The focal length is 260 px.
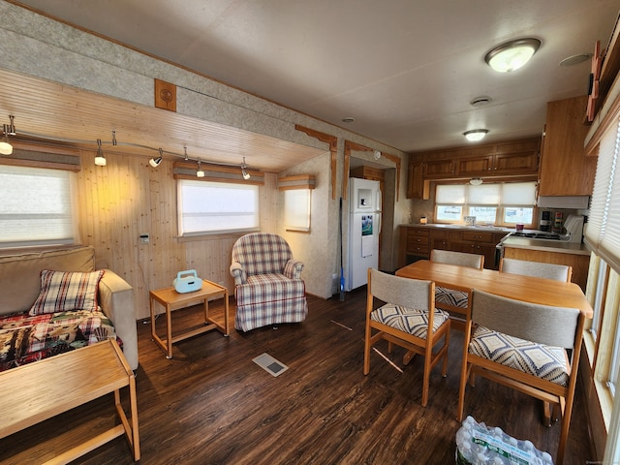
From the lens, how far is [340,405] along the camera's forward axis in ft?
6.08

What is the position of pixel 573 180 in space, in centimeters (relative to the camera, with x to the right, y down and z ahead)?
(262, -52, 258)

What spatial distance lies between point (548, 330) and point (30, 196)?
13.4ft

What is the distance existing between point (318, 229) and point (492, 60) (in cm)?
254

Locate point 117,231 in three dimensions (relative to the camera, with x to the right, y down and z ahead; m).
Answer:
(-2.16, -0.02, 2.91)

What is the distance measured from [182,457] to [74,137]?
2.79 metres

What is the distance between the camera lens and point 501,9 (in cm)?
143

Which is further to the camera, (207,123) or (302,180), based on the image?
(302,180)

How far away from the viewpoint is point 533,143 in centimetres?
407

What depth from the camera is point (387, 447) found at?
154 cm

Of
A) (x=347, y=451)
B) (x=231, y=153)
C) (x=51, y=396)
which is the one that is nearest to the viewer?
(x=51, y=396)

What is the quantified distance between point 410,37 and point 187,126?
1.90 metres

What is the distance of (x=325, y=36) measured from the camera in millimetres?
1681

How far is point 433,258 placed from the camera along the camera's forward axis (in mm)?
2822

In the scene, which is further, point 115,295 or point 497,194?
point 497,194

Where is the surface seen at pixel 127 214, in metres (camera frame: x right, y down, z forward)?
(-2.09, -0.21, 2.96)

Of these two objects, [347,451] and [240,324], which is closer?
[347,451]

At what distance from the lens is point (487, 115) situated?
311cm

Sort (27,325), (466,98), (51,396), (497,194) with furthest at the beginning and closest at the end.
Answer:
(497,194)
(466,98)
(27,325)
(51,396)

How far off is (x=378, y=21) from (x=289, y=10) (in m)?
0.53

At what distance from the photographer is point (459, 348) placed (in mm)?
2580

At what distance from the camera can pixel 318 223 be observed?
3.74m

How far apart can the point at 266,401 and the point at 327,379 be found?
0.52 meters
